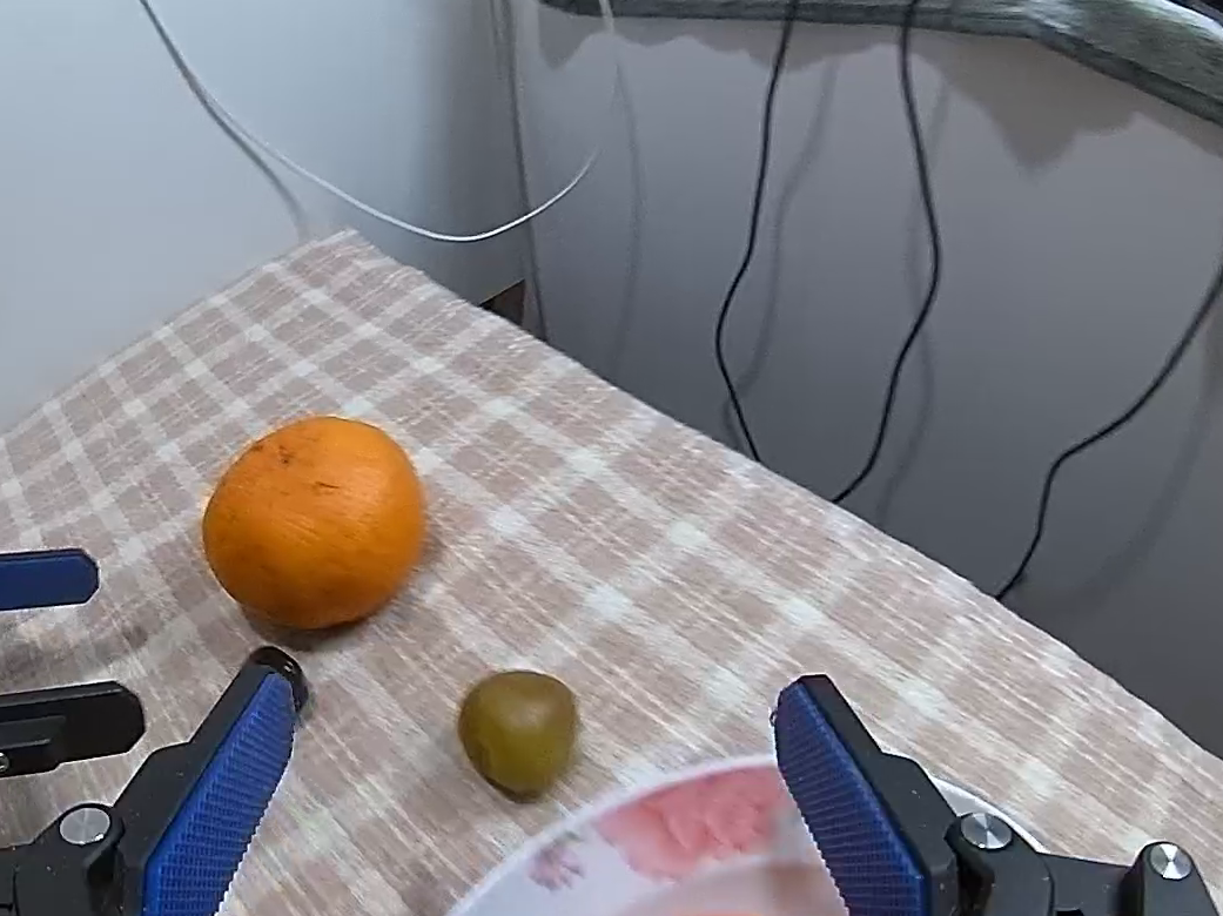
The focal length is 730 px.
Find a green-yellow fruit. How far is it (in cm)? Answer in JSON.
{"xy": [513, 719], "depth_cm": 18.0}
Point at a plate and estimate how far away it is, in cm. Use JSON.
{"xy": [710, 841], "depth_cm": 15.4}
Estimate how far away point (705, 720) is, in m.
0.20
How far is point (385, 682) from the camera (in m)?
0.22
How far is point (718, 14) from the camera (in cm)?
32.1
